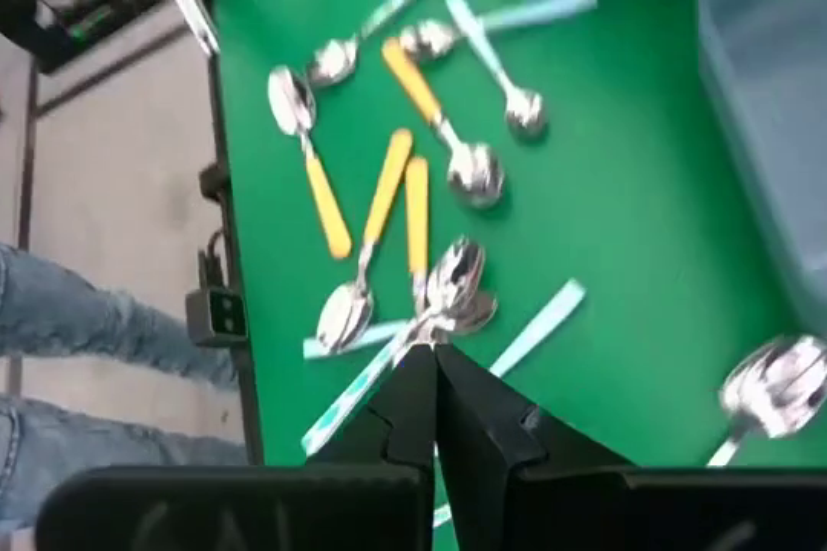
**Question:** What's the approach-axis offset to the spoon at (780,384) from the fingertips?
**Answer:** 13.4 centimeters

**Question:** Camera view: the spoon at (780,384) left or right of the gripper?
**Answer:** Right

